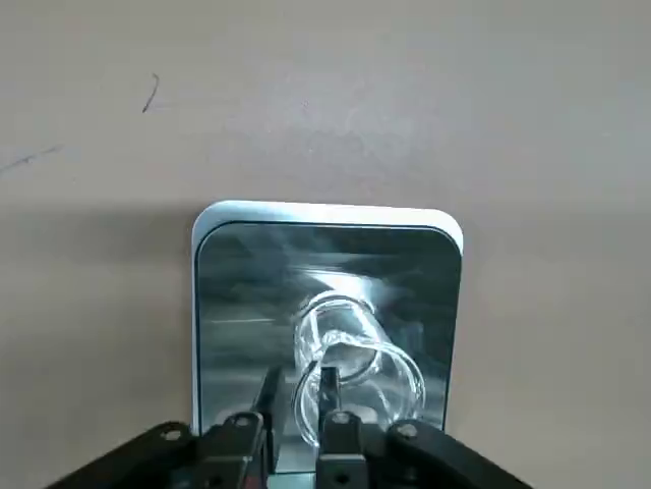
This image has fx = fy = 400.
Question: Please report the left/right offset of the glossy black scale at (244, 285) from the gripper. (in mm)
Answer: left 33

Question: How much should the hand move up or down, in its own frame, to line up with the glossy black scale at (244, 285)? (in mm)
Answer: up 29

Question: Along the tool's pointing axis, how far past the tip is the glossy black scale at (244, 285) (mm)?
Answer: 48

